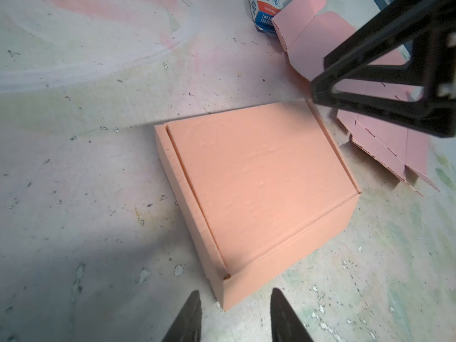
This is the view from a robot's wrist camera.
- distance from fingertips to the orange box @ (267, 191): 7.1 centimetres
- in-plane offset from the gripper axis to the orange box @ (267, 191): 2.6 centimetres to the right and 2.1 centimetres up
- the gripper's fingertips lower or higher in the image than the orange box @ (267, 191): lower
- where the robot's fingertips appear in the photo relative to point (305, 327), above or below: above
